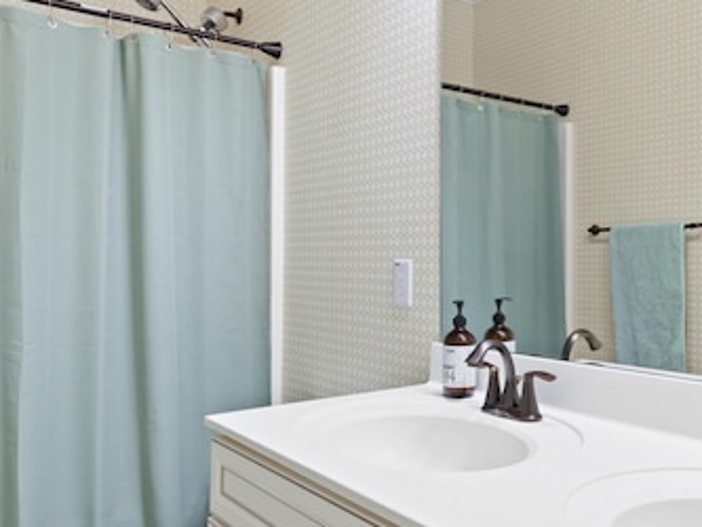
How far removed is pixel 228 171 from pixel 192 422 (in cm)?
75

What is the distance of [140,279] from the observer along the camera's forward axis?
2.06m

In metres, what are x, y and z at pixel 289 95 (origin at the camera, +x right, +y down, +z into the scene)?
(-0.18, -0.52, 2.20)

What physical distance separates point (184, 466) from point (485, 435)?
1.16 metres

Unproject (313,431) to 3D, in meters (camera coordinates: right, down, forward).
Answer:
(-0.06, 0.30, 1.25)

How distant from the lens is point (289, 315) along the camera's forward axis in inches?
86.3

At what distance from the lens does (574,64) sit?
1283mm

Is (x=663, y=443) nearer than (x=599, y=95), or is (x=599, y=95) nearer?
(x=663, y=443)

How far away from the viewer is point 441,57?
61.1 inches

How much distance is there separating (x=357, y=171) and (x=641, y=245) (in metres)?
0.87

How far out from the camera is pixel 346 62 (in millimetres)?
1886

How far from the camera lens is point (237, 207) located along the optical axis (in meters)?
2.18

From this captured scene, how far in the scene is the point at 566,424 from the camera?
1166 mm

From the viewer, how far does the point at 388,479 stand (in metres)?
0.92

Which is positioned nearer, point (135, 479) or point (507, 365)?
point (507, 365)

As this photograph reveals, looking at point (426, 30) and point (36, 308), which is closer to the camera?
point (426, 30)

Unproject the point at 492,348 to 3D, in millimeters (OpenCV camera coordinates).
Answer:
(289, 174, 1367)

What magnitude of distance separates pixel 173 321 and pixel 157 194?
1.17 feet

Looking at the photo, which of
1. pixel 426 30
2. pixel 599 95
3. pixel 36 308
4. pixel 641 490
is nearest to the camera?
pixel 641 490

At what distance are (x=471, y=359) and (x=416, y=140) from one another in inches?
22.3

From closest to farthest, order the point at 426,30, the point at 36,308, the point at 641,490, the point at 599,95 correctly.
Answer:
the point at 641,490
the point at 599,95
the point at 426,30
the point at 36,308

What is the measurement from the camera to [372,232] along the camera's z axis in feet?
5.81

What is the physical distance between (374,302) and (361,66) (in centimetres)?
62
